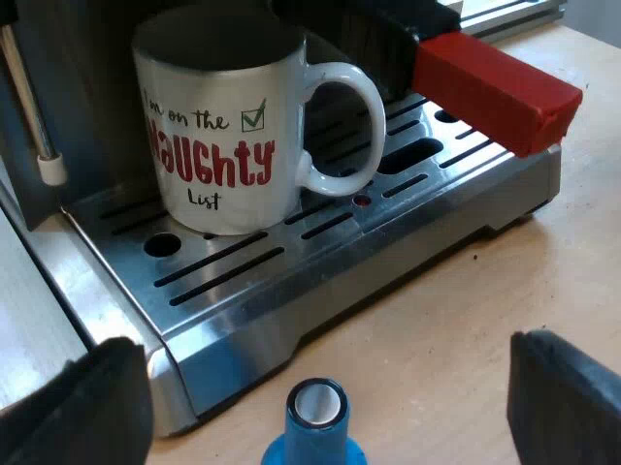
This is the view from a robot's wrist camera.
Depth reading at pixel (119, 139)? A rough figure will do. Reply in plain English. As far as I can tell, pixel (119, 139) is 32cm from the camera.
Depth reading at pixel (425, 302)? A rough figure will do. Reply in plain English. As far as I can tell, pixel (425, 302) is 36cm from the camera.
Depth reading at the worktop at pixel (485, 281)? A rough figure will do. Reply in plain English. As far as I can tell, the worktop at pixel (485, 281) is 38cm from the camera.
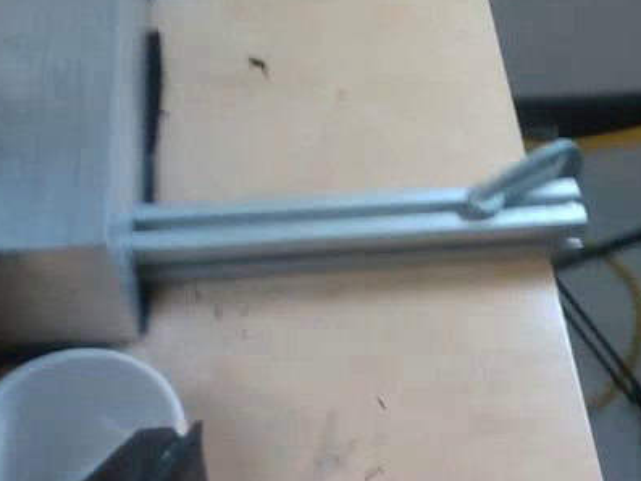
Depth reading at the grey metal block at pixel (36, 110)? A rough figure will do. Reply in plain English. As far as I can tell, the grey metal block at pixel (36, 110) is 50cm from the camera.
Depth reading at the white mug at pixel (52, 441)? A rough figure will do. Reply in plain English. As far as I can tell, the white mug at pixel (52, 441) is 43cm from the camera.
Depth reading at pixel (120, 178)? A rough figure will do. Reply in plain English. As far as I can tell, pixel (120, 178) is 50cm from the camera.
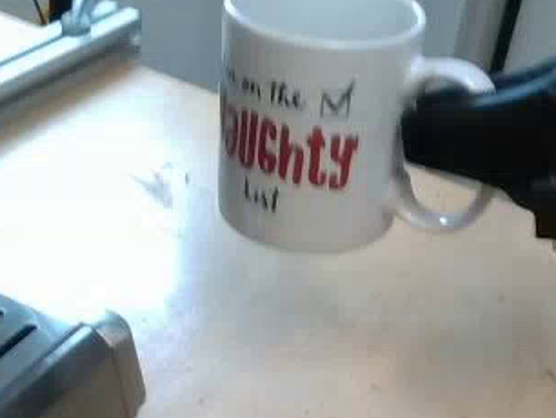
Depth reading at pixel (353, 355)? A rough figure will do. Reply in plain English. As far as I can tell, pixel (353, 355) is 54cm from the camera.
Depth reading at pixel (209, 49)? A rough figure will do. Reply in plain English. As far as I can tell, pixel (209, 49) is 160cm from the camera.
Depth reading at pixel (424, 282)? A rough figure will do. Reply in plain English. As far as I can tell, pixel (424, 282) is 60cm from the camera.
